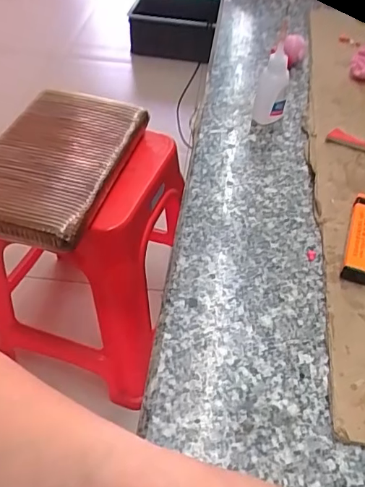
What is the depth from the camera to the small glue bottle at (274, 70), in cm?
43.1
